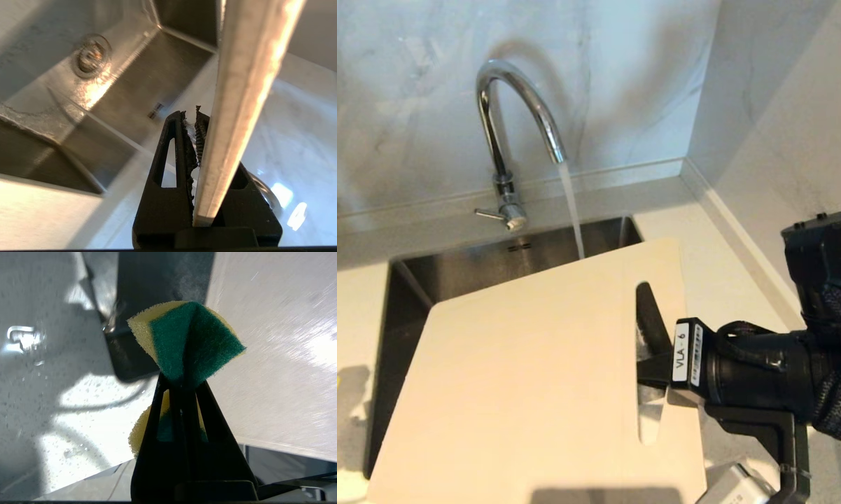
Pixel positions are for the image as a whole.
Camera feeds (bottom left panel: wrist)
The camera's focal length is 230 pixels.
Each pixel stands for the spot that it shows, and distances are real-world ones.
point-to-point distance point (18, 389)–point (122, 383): 102 millimeters
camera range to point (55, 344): 218 millimeters
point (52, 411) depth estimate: 233 millimeters
